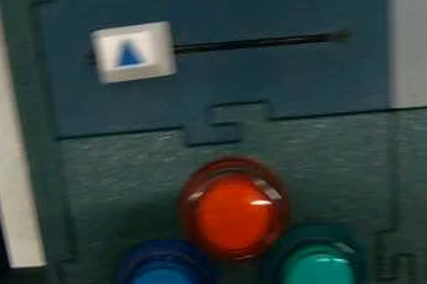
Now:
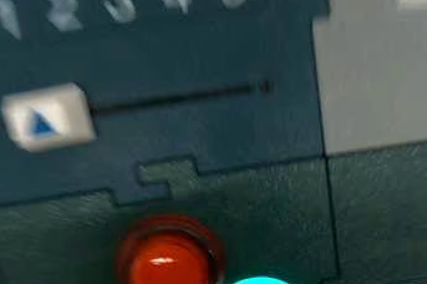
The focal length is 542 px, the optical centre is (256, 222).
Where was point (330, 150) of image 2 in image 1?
[398, 103]
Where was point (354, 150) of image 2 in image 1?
[421, 105]
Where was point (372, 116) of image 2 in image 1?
out of view
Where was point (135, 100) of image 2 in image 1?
[215, 41]
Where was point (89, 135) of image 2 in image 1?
[170, 73]
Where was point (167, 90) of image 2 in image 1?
[247, 33]
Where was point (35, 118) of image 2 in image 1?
[123, 51]
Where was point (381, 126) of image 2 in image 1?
out of view
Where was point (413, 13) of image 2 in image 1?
out of view
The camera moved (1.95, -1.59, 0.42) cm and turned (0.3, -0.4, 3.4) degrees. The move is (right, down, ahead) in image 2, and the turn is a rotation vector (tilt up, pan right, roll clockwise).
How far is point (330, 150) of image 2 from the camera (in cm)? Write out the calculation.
In image 1: (398, 103)
Lens distortion: small
With the camera's turn undone = (398, 103) rotated by (-0.3, 0.4, -3.4) degrees = (395, 97)
Parallax in x = 395 − 330 = 65 px
Pixels from centre = 395 − 256 = 139 px
Depth = (focal length × move right − pixels from centre × move ahead) ÷ parallax = (542 × 1.95 − 139 × 0.42) ÷ 65 = (1056.9 − 58.38) ÷ 65 = 998.52 ÷ 65 = 15.4 cm
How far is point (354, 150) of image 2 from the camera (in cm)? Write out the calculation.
In image 1: (421, 105)
Lens distortion: small
With the camera's turn undone = (421, 105) rotated by (-0.3, 0.4, -3.4) degrees = (418, 98)
Parallax in x = 418 − 354 = 64 px
Pixels from centre = 418 − 256 = 162 px
Depth = (focal length × move right − pixels from centre × move ahead) ÷ parallax = (542 × 1.95 − 162 × 0.42) ÷ 64 = (1056.9 − 68.04) ÷ 64 = 988.86 ÷ 64 = 15.5 cm
